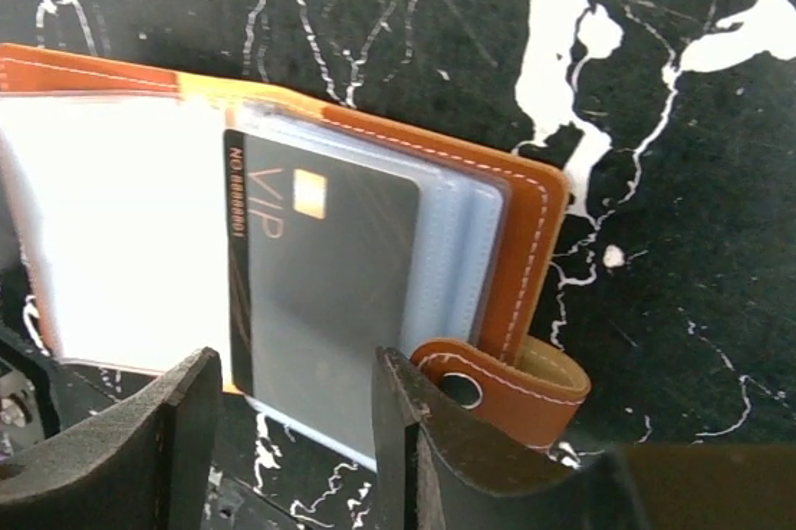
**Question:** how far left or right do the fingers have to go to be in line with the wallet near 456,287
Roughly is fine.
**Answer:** Seen from the wrist camera, the wallet near 456,287 is offset from the fingertips by 4 cm to the right.

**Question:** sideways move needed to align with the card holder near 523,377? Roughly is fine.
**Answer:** The TCP must translate sideways to align with the card holder near 523,377, by 5 cm to the right.

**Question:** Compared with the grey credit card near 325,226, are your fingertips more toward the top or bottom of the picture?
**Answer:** The fingertips are nearer the bottom of the picture than the grey credit card near 325,226.

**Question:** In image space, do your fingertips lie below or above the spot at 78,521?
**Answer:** The fingertips appear above the spot at 78,521 in the 2D image.

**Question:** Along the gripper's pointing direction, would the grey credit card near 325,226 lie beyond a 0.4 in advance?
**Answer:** Yes

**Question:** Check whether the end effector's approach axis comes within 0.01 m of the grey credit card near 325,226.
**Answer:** No

